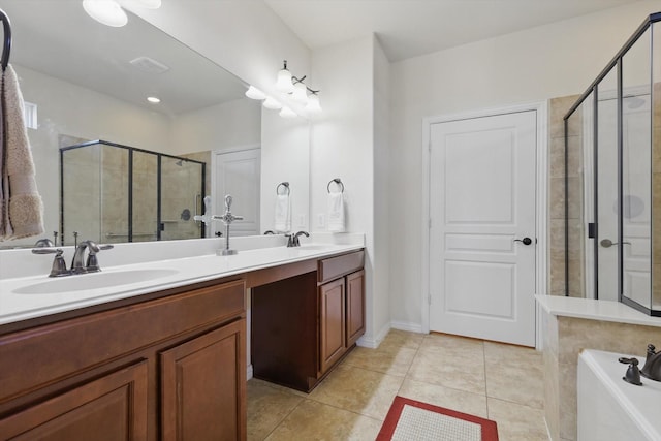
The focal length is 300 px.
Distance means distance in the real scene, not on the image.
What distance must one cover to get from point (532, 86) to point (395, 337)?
8.05 ft

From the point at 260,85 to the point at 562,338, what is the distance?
230 centimetres

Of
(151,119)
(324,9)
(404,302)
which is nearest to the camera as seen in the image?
(151,119)

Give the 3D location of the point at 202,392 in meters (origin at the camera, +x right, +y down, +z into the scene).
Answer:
(-0.43, 0.59, 1.02)

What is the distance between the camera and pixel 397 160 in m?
2.98

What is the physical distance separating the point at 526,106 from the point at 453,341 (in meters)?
2.09

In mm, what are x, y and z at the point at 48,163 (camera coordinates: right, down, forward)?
(-1070, -215, 1140)

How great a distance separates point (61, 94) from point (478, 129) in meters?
2.83

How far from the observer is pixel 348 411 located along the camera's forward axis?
1.64m

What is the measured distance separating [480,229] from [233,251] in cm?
211

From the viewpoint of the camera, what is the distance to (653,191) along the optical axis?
1.42 meters

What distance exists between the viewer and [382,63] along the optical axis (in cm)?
281

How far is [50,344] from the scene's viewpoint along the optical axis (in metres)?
0.66

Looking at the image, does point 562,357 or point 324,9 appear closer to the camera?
point 562,357

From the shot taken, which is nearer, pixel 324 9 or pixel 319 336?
pixel 319 336

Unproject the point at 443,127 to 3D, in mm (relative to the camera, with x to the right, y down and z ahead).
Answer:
(1057, -869, 2812)

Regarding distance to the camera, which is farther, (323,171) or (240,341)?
(323,171)

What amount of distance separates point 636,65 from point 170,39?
93.2 inches

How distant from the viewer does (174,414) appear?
919 millimetres

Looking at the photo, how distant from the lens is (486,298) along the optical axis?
2664 millimetres

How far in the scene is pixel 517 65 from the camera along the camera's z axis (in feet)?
8.40

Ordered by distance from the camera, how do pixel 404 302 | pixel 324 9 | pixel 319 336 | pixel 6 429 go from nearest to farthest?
pixel 6 429 → pixel 319 336 → pixel 324 9 → pixel 404 302

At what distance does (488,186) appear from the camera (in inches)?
104
